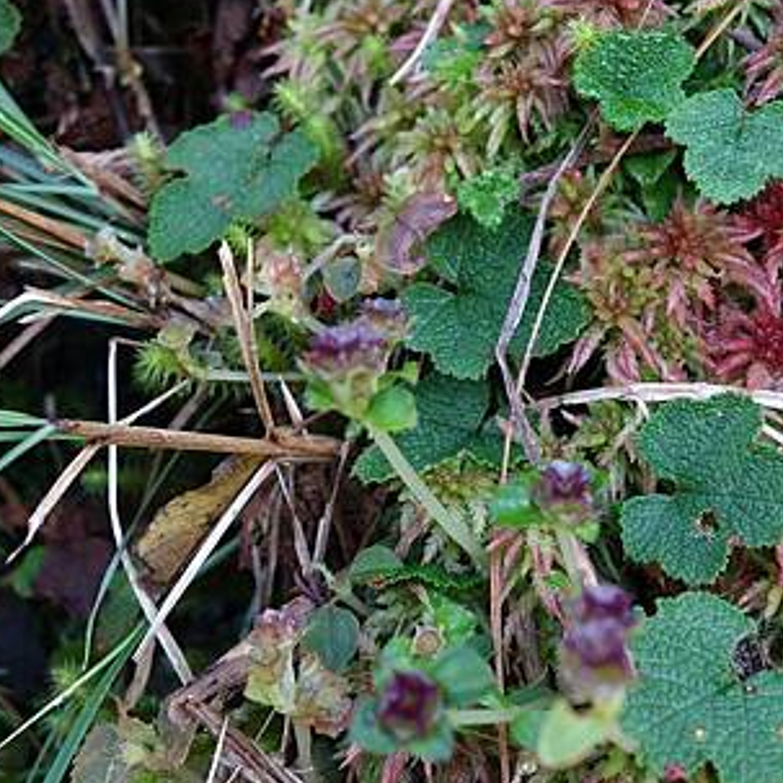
Please estimate the real-world length of the yellow dried leaf located at (x=189, y=523), taking its longest visible dimension.
Answer:
Probably 28 mm.
